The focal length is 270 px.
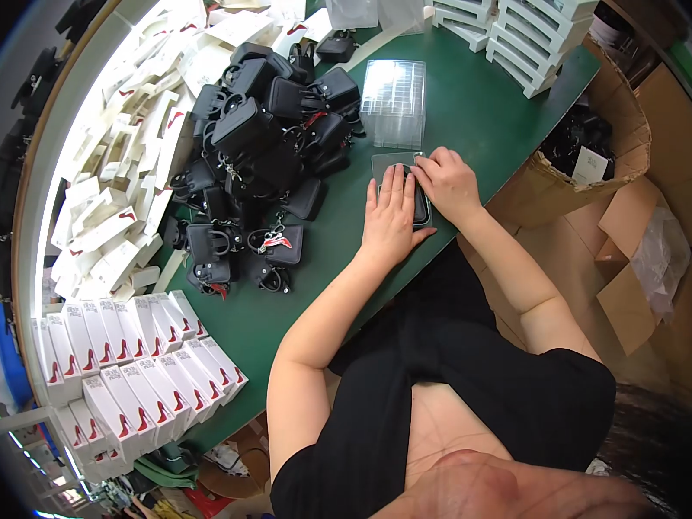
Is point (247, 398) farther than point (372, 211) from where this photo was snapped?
Yes

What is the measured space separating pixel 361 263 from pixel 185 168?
0.424 m

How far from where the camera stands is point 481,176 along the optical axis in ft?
1.387

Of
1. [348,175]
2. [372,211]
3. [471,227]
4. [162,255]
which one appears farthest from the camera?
[162,255]

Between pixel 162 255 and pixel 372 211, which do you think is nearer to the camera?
pixel 372 211

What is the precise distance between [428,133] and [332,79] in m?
0.206

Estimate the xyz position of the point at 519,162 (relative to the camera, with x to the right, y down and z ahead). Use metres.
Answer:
(0.324, -0.185, 0.399)

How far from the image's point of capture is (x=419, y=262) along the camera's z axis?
0.454 meters

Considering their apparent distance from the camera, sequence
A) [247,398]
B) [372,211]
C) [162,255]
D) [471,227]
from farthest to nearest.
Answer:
[162,255] → [247,398] → [372,211] → [471,227]

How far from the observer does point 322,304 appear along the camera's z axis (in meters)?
0.374

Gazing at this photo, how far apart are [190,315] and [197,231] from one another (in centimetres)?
24.8

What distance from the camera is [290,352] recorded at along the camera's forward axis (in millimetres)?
352

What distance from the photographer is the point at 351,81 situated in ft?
1.327

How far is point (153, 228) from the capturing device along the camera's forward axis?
56.2 cm

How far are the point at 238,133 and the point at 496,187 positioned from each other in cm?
43.3

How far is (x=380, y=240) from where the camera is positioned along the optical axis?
389 mm

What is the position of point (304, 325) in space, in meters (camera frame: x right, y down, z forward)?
(-0.060, 0.094, 0.368)

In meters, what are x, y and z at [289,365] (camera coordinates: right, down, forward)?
(-0.078, 0.145, 0.339)

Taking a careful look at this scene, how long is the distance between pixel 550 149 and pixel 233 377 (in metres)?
1.020

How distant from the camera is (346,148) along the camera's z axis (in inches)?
18.79

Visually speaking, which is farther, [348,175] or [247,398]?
[247,398]

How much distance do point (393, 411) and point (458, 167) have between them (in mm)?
337

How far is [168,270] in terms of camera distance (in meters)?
0.593
